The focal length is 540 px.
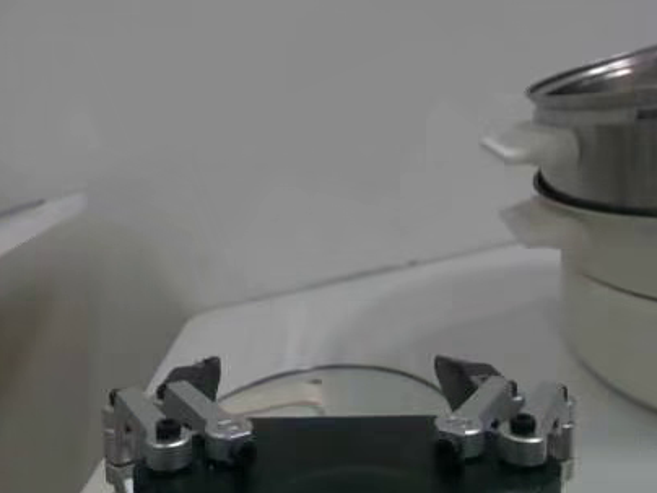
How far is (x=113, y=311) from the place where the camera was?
2.538 feet

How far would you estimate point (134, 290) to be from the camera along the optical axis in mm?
763

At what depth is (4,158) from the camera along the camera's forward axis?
712mm

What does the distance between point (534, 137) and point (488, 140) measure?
0.04 m

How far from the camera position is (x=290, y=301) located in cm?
72.4

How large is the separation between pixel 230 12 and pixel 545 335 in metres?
0.51

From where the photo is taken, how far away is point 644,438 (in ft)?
1.15

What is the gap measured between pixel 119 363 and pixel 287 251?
1.040ft

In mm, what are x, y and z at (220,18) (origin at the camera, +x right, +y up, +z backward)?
(-135, 282, -656)

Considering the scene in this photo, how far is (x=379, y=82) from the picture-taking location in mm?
674

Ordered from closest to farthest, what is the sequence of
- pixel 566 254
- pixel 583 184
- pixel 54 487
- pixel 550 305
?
pixel 583 184 < pixel 566 254 < pixel 550 305 < pixel 54 487

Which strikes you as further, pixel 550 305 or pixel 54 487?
pixel 54 487

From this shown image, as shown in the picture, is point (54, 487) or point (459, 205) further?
point (54, 487)

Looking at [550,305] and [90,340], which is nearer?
[550,305]

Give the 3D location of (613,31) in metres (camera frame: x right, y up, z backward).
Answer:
(0.336, 0.253, -0.649)

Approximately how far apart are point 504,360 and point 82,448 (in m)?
0.70

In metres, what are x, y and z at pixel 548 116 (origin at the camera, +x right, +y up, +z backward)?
(0.147, 0.087, -0.368)

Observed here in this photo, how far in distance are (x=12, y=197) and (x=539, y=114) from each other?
0.68 m

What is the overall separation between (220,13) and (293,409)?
47.9 centimetres

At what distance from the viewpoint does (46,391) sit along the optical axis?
81.4 centimetres

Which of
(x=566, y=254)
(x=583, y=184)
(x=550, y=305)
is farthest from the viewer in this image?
(x=550, y=305)

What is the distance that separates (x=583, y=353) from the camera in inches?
16.40

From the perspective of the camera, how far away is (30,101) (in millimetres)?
690
